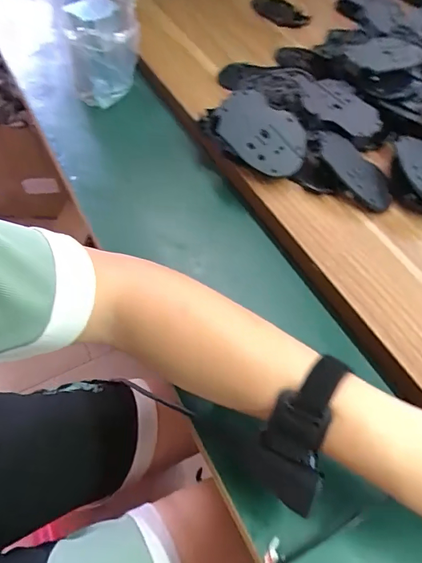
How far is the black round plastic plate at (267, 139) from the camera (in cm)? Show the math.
Endpoints: (219, 106), (303, 163)
Real size: about 11.4 cm
Size in pixels = sqrt((303 - 219)^2 + (163 - 106)^2) = 102 px
Focal length: about 420 px
Depth = focal length * real size / size in pixels = 420 * 11.4 / 102 = 46.9 cm
